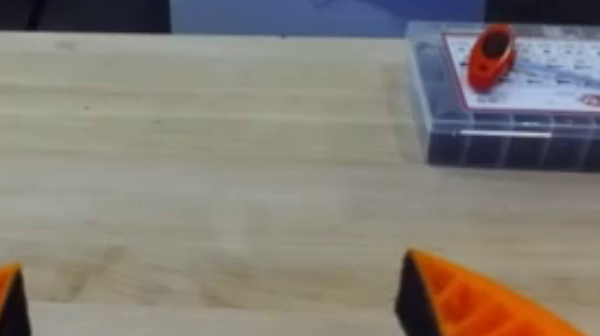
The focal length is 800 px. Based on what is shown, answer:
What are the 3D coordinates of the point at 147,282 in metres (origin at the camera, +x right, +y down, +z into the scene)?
(-0.079, 0.060, 0.406)

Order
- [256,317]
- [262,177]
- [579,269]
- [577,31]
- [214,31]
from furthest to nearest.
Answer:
[214,31], [577,31], [262,177], [579,269], [256,317]

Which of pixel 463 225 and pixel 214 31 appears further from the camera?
pixel 214 31

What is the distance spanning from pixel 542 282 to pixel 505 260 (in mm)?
22

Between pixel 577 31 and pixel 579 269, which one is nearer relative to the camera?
pixel 579 269

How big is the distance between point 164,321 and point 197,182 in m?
0.12

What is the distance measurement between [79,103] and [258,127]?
0.419 feet

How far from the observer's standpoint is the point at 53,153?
49.6 cm

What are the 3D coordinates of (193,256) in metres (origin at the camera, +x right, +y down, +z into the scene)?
(-0.058, 0.048, 0.426)

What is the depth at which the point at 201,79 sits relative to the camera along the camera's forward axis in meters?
0.59

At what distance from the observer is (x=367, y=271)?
0.43 metres

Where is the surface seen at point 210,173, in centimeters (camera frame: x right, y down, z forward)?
(-5.6, 0.3, 48.9)

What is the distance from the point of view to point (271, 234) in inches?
17.53

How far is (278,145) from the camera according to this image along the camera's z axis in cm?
52.1

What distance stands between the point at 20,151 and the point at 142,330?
0.592 feet

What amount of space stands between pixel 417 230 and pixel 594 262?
93 mm

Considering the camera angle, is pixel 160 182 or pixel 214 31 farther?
pixel 214 31

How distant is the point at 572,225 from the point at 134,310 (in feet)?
0.83

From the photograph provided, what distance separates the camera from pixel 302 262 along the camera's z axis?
16.85 inches

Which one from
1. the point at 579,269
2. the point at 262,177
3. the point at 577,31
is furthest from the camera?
the point at 577,31

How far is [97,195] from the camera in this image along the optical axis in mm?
464

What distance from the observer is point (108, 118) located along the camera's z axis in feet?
1.75

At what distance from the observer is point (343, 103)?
568 millimetres
